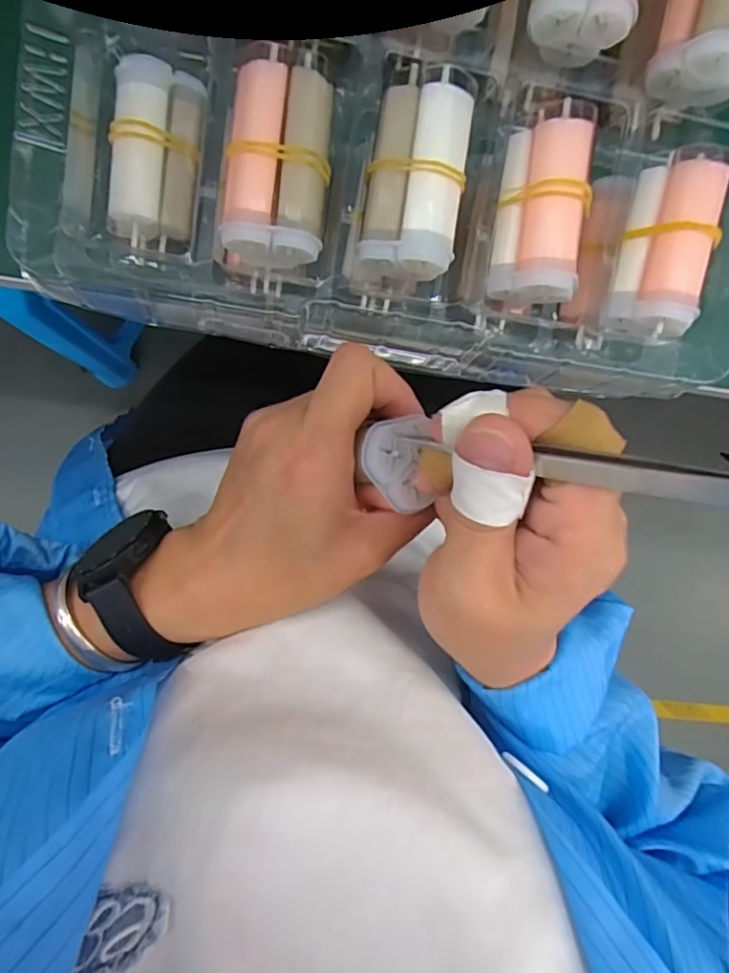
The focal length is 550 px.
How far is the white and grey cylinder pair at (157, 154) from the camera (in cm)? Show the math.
Edge pixels: (163, 60), (143, 249)
Real size ~ 7.9 cm
Size in the image = sqrt((163 - 143)**2 + (249 - 60)**2) = 190 px
Depth = focal length * real size / size in the image = 550 * 7.9 / 190 = 22.9 cm
